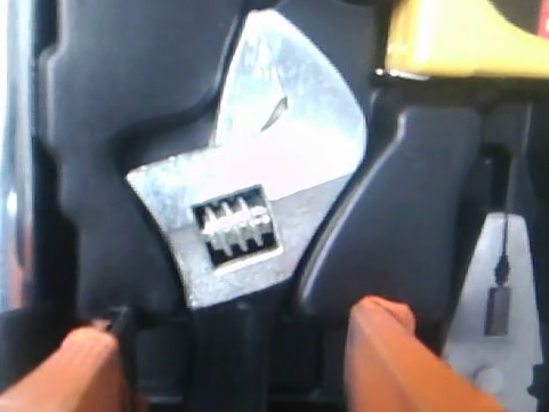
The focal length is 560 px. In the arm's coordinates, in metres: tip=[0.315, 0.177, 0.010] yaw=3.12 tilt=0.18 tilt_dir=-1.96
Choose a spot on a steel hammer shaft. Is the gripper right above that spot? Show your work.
Steel hammer shaft: at (3, 118)
Going straight down, the gripper lands at: (244, 344)
Error right in the image ≈ -0.047 m
Error up in the image ≈ 0.047 m
Image right, in the arm's axes = (cos(yaw), sin(yaw)) = (cos(3.12), sin(3.12)) = (-1.000, 0.022)
Image up, in the arm's axes = (-sin(yaw), cos(yaw)) = (-0.022, -1.000)
Move = error right * image right + error up * image up = -0.047 * (-1.000, 0.022) + 0.047 * (-0.022, -1.000) = (0.046, -0.048) m
Goal = tip + move = (0.315, 0.177) + (0.046, -0.048) = (0.361, 0.129) m
Distance to move = sqrt(0.046^2 + (-0.048)^2) = 0.066 m
Lined up (within 0.02 m)? 0.066 >= 0.02, so no
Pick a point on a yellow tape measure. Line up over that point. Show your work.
Yellow tape measure: at (489, 5)
Going straight down, the gripper lands at: (244, 344)
Error right in the image ≈ 0.045 m
Error up in the image ≈ 0.071 m
Image right, in the arm's axes = (cos(yaw), sin(yaw)) = (cos(3.12), sin(3.12)) = (-1.000, 0.022)
Image up, in the arm's axes = (-sin(yaw), cos(yaw)) = (-0.022, -1.000)
Move = error right * image right + error up * image up = 0.045 * (-1.000, 0.022) + 0.071 * (-0.022, -1.000) = (-0.047, -0.070) m
Goal = tip + move = (0.315, 0.177) + (-0.047, -0.070) = (0.268, 0.107) m
Distance to move = sqrt((-0.047)^2 + (-0.070)^2) = 0.084 m
Lined up to begin with (within 0.02 m)? 0.084 >= 0.02, so no
